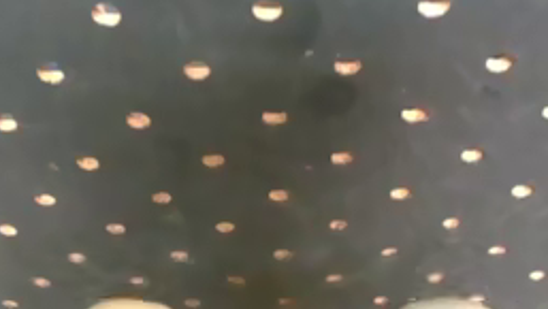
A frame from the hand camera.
From this vantage point, how far off is point (529, 150)? I need it in inches. A rough figure will do.
roughly 5 inches
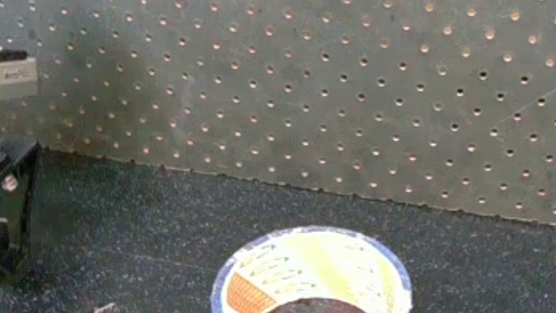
From this vantage point, how far off is point (344, 176)? I need it in inches. A rough figure will do.
roughly 15 inches
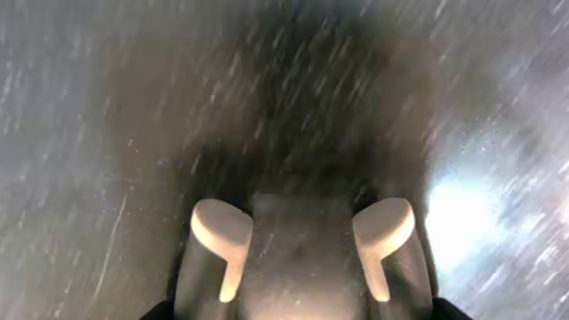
From this vantage point, how far off is point (103, 293)? I need it in inches. A rough figure will do.
roughly 4 inches
